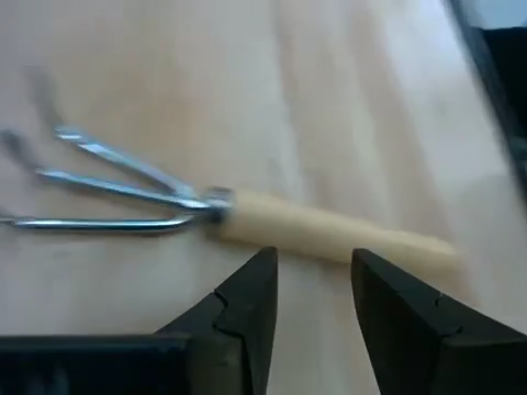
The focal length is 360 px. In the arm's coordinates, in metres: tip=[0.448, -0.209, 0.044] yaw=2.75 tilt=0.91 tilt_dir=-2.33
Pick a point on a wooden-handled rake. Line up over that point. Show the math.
Wooden-handled rake: at (313, 233)
Where the gripper would land: (290, 277)
Offset right in the picture ≈ 0.004 m
Offset up in the picture ≈ 0.014 m
Picture right, in the arm's axes = (cos(yaw), sin(yaw)) = (cos(2.75), sin(2.75)) = (-0.924, 0.382)
Picture up, in the arm's axes = (-sin(yaw), cos(yaw)) = (-0.382, -0.924)
Move = offset right · picture right + offset up · picture up = 0.004 · (-0.924, 0.382) + 0.014 · (-0.382, -0.924) = (-0.009, -0.011) m
Goal = tip + move = (0.448, -0.209) + (-0.009, -0.011) = (0.439, -0.220) m
Length of the move = √((-0.009)² + (-0.011)²) = 0.014 m
Already lined up (within 0.02 m)? 0.014 < 0.02, so yes
